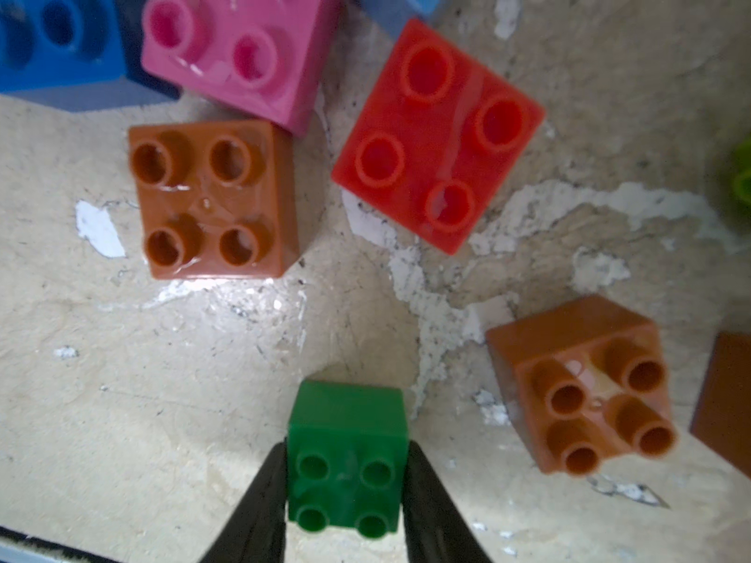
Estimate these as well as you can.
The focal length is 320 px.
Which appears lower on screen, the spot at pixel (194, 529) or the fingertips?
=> the spot at pixel (194, 529)
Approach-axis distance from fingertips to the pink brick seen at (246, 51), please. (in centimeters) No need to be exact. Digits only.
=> 1
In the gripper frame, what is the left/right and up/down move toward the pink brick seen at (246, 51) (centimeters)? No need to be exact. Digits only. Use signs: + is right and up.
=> -2, 10
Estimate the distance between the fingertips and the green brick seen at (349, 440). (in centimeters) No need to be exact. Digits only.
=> 2
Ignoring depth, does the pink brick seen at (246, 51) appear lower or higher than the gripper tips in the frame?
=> higher
